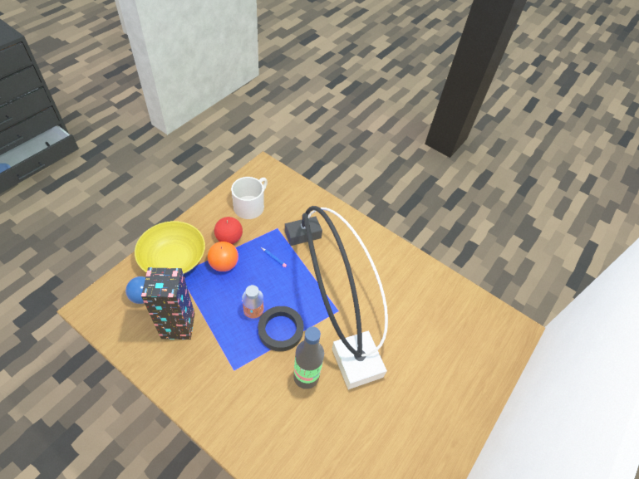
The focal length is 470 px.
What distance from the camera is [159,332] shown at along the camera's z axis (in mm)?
1092

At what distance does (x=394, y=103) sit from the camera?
9.335 ft

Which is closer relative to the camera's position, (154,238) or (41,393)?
(154,238)

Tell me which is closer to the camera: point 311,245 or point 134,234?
point 311,245

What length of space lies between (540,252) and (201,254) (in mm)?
1709

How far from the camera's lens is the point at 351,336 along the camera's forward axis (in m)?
1.11

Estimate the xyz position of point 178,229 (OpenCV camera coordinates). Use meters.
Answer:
(-0.381, -0.027, 1.278)

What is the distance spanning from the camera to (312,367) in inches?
38.24

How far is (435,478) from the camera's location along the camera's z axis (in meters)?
0.99

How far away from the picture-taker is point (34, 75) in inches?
83.49

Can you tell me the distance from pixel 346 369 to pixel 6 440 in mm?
1313

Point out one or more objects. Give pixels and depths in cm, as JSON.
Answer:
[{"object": "mug", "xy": [247, 193], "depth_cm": 138.7}, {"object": "box", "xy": [169, 302], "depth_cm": 97.7}, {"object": "bottle", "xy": [308, 359], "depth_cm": 95.6}]

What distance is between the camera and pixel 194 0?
2.19 m

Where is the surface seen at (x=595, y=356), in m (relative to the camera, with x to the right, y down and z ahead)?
(0.417, 0.177, 0.719)

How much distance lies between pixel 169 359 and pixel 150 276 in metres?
0.23

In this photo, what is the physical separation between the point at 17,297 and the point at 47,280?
127 millimetres

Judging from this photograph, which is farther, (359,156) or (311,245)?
(359,156)

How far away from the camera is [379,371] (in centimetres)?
106.8
